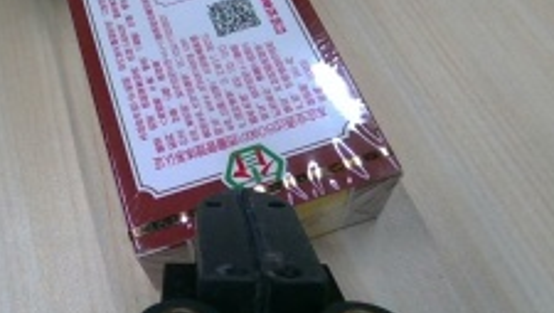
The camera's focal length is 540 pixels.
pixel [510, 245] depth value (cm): 13.6
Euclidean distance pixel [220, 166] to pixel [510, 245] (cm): 7.3
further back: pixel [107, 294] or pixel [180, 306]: pixel [107, 294]
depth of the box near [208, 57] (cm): 12.9
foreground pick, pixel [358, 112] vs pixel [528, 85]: pixel [358, 112]
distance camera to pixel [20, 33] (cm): 16.4
